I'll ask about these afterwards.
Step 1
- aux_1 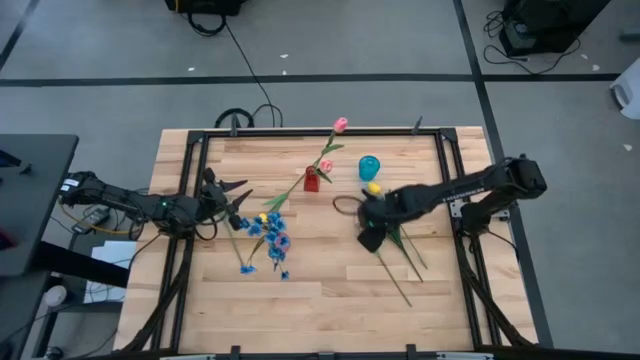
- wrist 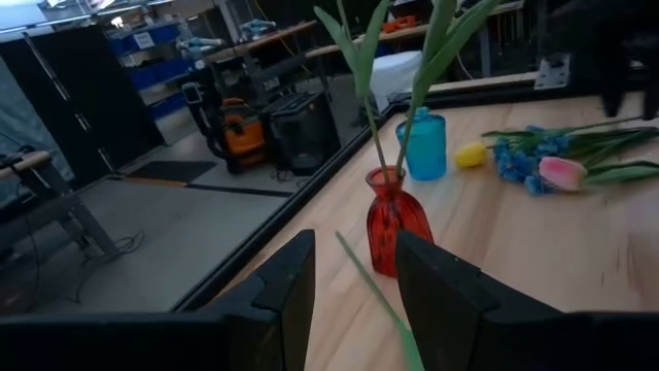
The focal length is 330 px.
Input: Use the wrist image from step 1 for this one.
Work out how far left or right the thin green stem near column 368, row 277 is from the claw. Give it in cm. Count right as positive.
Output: 2.8
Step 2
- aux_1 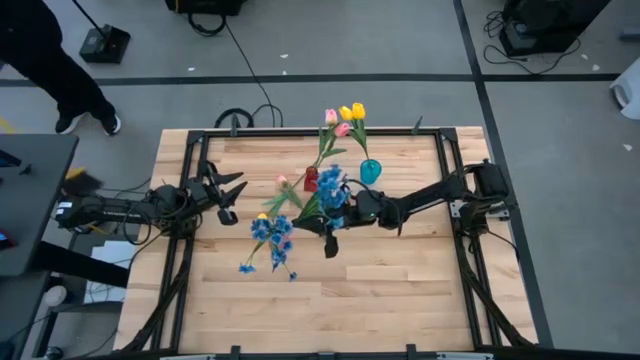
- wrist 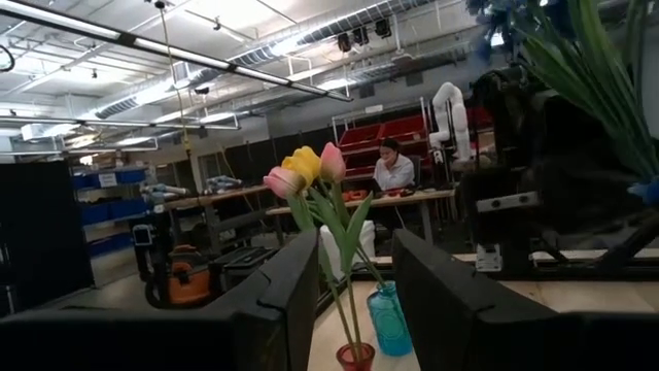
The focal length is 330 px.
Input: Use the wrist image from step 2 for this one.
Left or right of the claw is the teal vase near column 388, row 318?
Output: right
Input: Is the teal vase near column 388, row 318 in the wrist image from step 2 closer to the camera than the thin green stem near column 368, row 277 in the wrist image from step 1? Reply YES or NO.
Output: NO
